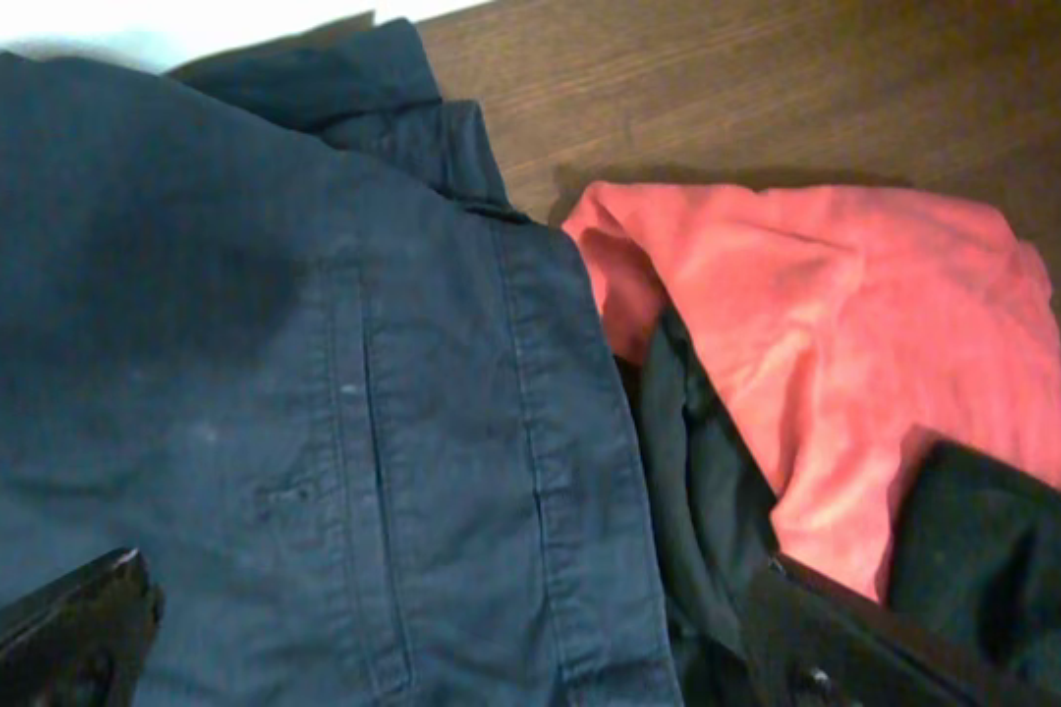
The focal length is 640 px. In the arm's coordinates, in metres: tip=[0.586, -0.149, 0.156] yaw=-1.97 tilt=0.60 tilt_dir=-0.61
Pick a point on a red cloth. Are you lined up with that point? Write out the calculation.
Red cloth: at (857, 293)
Where the gripper would land if lowered vertically: (398, 514)
Offset right in the image ≈ 0.181 m
Offset up in the image ≈ 0.083 m
Image right, in the arm's axes = (cos(yaw), sin(yaw)) = (cos(-1.97), sin(-1.97)) = (-0.389, -0.921)
Image up, in the arm's axes = (-sin(yaw), cos(yaw)) = (0.921, -0.389)
Move = offset right × image right + offset up × image up = 0.181 × (-0.389, -0.921) + 0.083 × (0.921, -0.389) = (0.006, -0.199) m
Target = tip + move = (0.586, -0.149) + (0.006, -0.199) = (0.592, -0.348) m
Length of the move = √(0.006² + (-0.199)²) = 0.199 m
Lined up (within 0.02 m)? 0.199 ≥ 0.02, so no
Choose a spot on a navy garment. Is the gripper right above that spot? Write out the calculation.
Navy garment: at (246, 364)
Where the gripper would land if lowered vertically: (398, 514)
Offset right in the image ≈ -0.049 m
Offset up in the image ≈ 0.047 m
Image right, in the arm's axes = (cos(yaw), sin(yaw)) = (cos(-1.97), sin(-1.97)) = (-0.389, -0.921)
Image up, in the arm's axes = (-sin(yaw), cos(yaw)) = (0.921, -0.389)
Move = offset right × image right + offset up × image up = -0.049 × (-0.389, -0.921) + 0.047 × (0.921, -0.389) = (0.062, 0.027) m
Target = tip + move = (0.586, -0.149) + (0.062, 0.027) = (0.648, -0.122) m
Length of the move = √(0.062² + 0.027²) = 0.068 m
Lined up (within 0.02 m)? 0.068 ≥ 0.02, so no
